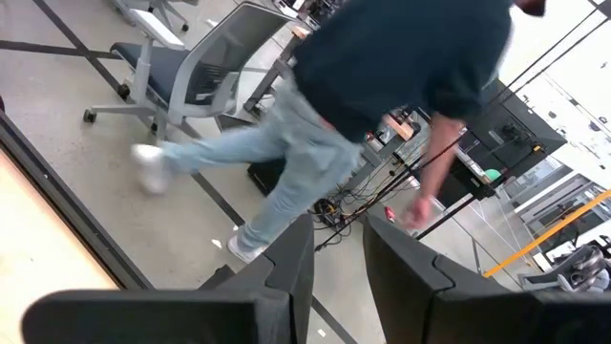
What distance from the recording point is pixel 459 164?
215.0cm

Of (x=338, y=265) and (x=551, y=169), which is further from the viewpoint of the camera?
(x=551, y=169)

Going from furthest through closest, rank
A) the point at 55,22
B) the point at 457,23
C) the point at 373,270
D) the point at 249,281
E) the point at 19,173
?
1. the point at 55,22
2. the point at 457,23
3. the point at 19,173
4. the point at 373,270
5. the point at 249,281

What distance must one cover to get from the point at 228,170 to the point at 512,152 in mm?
1918

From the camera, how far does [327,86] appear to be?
822 mm

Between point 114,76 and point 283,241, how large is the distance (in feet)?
7.454

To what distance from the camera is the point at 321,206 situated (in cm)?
226.5

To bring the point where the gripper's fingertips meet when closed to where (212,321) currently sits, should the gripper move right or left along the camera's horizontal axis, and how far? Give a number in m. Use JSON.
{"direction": "left", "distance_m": 0.022}

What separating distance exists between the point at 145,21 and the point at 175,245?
93.1 centimetres

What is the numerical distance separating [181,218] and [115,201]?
0.293 meters

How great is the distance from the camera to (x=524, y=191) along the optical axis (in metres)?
4.899

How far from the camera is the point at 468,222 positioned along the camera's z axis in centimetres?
471.1

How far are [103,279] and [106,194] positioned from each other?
1.192 metres

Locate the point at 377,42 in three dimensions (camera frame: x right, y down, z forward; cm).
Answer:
(16.8, -31.6, 74.4)

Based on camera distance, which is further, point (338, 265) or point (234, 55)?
point (338, 265)

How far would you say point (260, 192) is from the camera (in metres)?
2.020

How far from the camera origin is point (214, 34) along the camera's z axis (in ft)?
3.886

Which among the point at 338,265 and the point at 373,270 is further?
the point at 338,265

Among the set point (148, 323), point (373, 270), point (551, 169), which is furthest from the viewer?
point (551, 169)

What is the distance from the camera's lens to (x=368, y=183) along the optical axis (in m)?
2.952

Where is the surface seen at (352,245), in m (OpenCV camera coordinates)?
(0.347, 0.554, 2.396)

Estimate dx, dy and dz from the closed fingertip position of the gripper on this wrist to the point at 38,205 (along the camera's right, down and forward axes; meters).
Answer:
(-0.315, 0.018, 0.237)

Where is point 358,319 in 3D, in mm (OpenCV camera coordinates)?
(309, 893, 1884)

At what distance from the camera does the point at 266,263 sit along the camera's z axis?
0.069 m

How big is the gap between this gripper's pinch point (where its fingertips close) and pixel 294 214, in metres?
1.098

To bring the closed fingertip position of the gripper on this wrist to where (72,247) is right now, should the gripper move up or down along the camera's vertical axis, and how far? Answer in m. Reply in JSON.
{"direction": "down", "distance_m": 0.064}

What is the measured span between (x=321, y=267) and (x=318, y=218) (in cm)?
36.8
